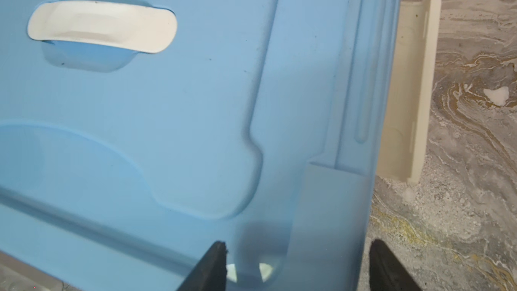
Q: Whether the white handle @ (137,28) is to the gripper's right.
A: no
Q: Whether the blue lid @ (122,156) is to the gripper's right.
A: no
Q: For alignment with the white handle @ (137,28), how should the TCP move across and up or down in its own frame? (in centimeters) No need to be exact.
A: 8 cm left / 6 cm up
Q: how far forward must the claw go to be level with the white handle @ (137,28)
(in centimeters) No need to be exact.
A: 8 cm
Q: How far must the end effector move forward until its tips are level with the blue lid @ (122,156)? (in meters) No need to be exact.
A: 0.04 m
